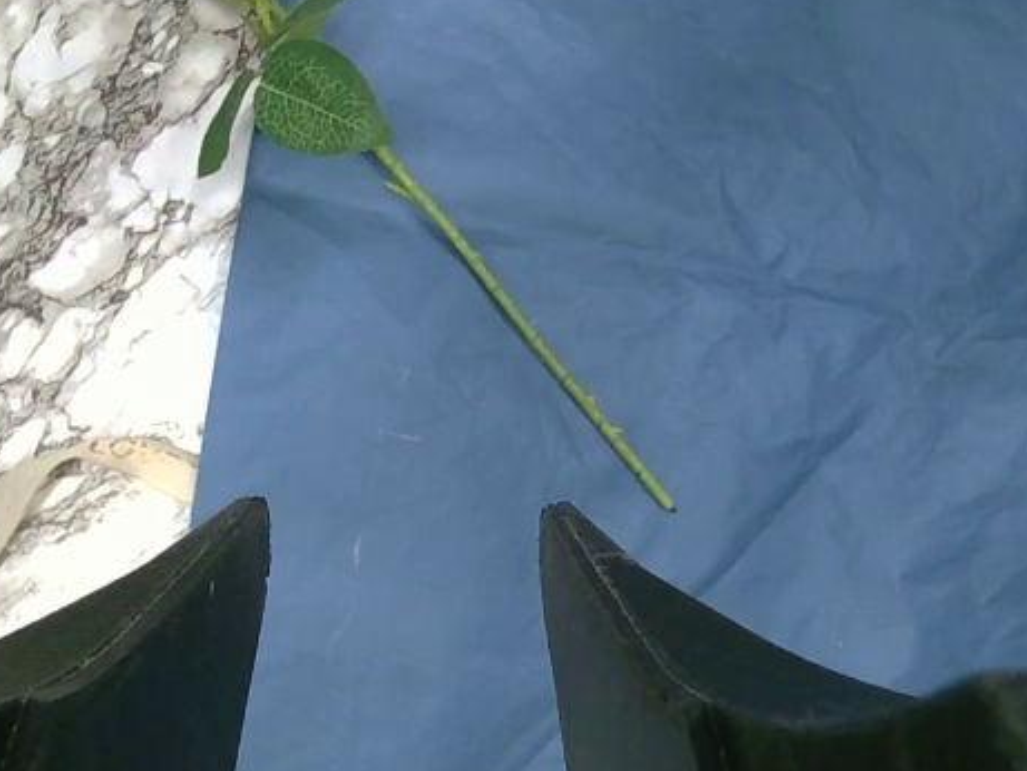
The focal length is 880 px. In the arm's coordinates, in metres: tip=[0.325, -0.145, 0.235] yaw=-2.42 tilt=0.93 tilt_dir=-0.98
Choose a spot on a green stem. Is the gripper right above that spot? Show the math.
Green stem: pixel (411, 188)
Where the gripper would land: (338, 480)
Gap right in the image ≈ 0.029 m
Gap up in the image ≈ 0.121 m
Image right, in the arm's axes = (cos(yaw), sin(yaw)) = (cos(-2.42), sin(-2.42)) = (-0.751, -0.661)
Image up, in the arm's axes = (-sin(yaw), cos(yaw)) = (0.661, -0.751)
Move = gap right × image right + gap up × image up = 0.029 × (-0.751, -0.661) + 0.121 × (0.661, -0.751) = (0.058, -0.110) m
Goal = tip + move = (0.325, -0.145) + (0.058, -0.110) = (0.383, -0.255) m
Length of the move = √(0.058² + (-0.110)²) = 0.124 m
Lined up (within 0.02 m)? 0.124 ≥ 0.02, so no
